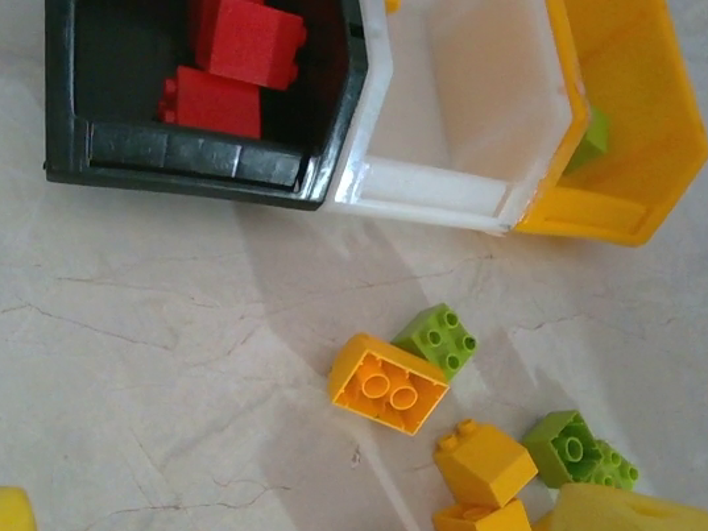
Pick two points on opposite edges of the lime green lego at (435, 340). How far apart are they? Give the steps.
Real span: about 3.5 cm
Edge pixels: (413, 318), (462, 367)
Apparent span = sqrt((462 - 413)^2 + (367 - 318)^2) = 69 px
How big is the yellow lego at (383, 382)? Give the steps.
Real span: about 5.2 cm
Edge pixels: (334, 362), (435, 404)
Apparent span = sqrt((435 - 334)^2 + (404 - 362)^2) = 109 px
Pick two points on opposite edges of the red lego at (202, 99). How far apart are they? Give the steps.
Real span: about 4.4 cm
Edge pixels: (164, 92), (261, 111)
Apparent span = sqrt((261 - 164)^2 + (111 - 92)^2) = 99 px
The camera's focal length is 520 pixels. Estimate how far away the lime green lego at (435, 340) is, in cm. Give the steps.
Distance from the camera = focal length * real span / apparent span = 520 * 3.5 / 69 = 26.4 cm
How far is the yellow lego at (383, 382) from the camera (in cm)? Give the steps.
Distance from the camera = focal length * real span / apparent span = 520 * 5.2 / 109 = 24.8 cm
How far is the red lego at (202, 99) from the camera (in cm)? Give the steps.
Distance from the camera = focal length * real span / apparent span = 520 * 4.4 / 99 = 23.1 cm
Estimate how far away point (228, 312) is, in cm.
24.5
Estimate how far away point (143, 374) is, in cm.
22.3
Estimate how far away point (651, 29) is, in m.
0.332
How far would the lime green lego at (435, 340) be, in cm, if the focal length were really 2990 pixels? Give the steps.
Distance from the camera = focal length * real span / apparent span = 2990 * 3.5 / 69 = 151.7 cm
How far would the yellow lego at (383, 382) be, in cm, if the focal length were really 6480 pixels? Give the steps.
Distance from the camera = focal length * real span / apparent span = 6480 * 5.2 / 109 = 309.1 cm
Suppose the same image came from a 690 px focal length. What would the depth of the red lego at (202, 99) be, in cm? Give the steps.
Distance from the camera = focal length * real span / apparent span = 690 * 4.4 / 99 = 30.7 cm
